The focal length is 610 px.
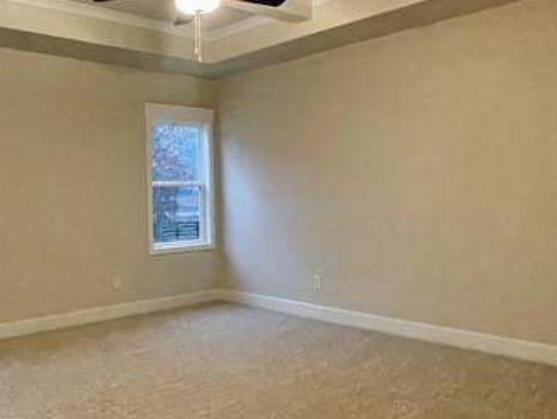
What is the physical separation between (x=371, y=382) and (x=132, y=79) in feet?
12.3

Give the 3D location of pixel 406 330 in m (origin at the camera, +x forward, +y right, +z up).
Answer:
(5.46, 1.05, -1.02)

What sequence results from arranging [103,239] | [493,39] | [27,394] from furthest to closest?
[103,239], [493,39], [27,394]

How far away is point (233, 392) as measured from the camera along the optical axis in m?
3.86

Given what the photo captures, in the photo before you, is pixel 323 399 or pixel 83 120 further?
pixel 83 120

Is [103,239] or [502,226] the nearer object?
[502,226]

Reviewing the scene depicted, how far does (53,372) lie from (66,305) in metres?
1.47

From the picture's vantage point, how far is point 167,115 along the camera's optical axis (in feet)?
20.9

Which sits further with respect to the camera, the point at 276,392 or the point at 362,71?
the point at 362,71

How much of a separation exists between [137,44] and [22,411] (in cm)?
341

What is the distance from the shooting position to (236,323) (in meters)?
5.73

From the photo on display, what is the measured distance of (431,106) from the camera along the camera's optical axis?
17.2 ft

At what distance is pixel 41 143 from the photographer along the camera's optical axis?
5329 mm

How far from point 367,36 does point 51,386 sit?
3.85 m

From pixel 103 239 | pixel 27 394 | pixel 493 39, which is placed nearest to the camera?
pixel 27 394

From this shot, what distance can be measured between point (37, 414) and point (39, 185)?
2.54 m

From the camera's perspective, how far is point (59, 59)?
5.44 meters

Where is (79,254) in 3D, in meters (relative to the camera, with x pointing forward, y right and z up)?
(5.64, -1.90, -0.44)

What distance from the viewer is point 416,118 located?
5.34m

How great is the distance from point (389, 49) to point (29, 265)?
3.72 meters

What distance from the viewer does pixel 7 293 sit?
5.10 metres

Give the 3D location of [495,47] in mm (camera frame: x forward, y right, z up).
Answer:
(4867, 1599, 1222)

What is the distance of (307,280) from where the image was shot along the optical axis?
6162 millimetres
